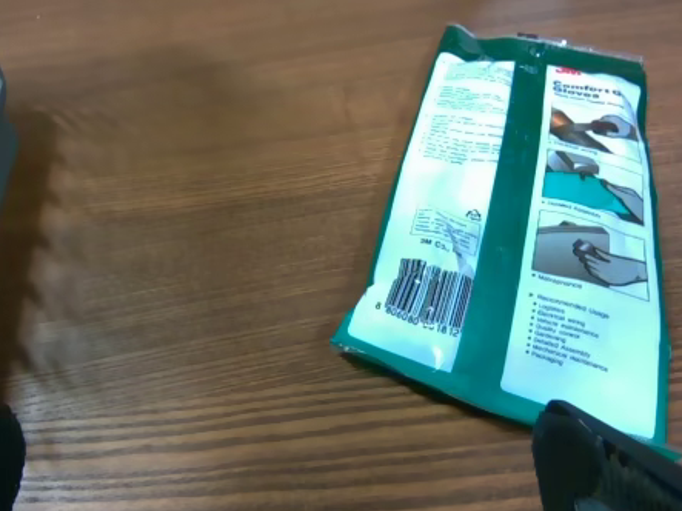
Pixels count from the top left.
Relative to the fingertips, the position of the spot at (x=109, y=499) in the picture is lower.
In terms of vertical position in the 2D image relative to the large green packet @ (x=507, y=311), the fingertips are further down.
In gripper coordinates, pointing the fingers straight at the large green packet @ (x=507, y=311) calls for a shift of 103 mm right and 51 mm down.
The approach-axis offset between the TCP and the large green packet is 122 mm.
